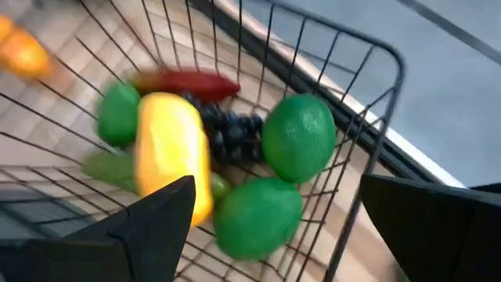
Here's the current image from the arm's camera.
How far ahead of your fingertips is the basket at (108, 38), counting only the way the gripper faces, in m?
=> approx. 0.268 m
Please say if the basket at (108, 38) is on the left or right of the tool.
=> left
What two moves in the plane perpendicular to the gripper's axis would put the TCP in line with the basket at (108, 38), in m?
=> 0.210 m left, 0.065 m up
